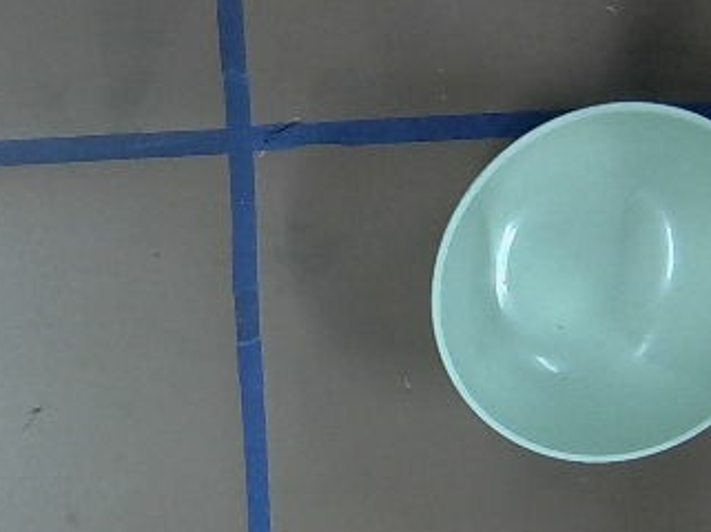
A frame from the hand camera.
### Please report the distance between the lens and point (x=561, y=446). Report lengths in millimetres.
~407 mm.

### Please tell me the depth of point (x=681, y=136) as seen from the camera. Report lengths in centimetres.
~39.6 cm.

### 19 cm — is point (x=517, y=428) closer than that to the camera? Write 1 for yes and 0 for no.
0

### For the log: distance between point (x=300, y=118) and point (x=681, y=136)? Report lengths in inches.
~5.7 in.

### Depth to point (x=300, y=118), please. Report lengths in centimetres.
~42.4 cm.

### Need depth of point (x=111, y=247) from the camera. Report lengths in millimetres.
~425 mm.

